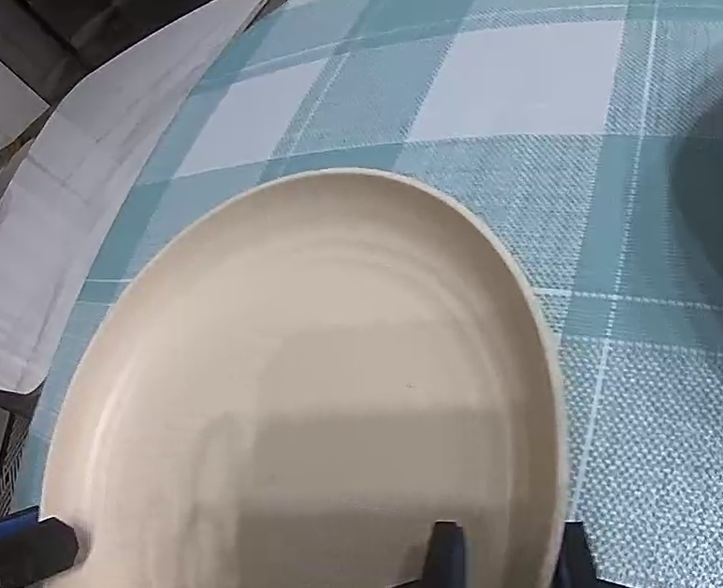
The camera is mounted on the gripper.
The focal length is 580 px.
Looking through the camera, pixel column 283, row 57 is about 0.300 metres away.
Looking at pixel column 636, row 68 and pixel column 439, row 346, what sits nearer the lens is pixel column 439, row 346.
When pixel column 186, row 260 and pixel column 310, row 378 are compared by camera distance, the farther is pixel column 186, row 260.
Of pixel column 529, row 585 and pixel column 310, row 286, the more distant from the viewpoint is pixel column 310, row 286.
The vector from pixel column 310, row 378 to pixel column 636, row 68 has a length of 0.149 metres.
